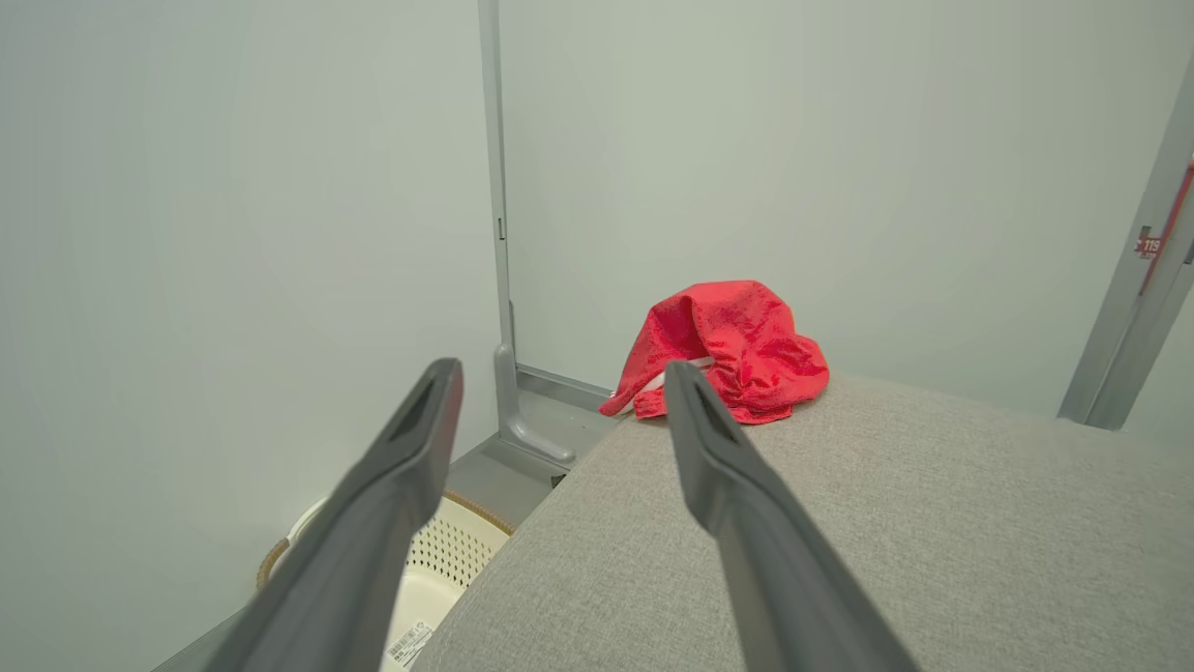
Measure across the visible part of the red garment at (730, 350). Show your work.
True size ≈ 18.9 cm
Edges: (634, 345), (823, 356)
Size in pixels = √((823 - 634)² + (356 - 345)²) = 189 px
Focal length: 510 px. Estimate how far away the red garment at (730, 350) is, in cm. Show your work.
Depth = focal length × true size / size in pixels = 510 × 18.9 / 189 = 51.0 cm
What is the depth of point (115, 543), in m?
0.473
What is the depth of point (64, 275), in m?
0.401
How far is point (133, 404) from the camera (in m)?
0.462
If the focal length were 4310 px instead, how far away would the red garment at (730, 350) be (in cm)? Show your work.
Depth = focal length × true size / size in pixels = 4310 × 18.9 / 189 = 431.0 cm
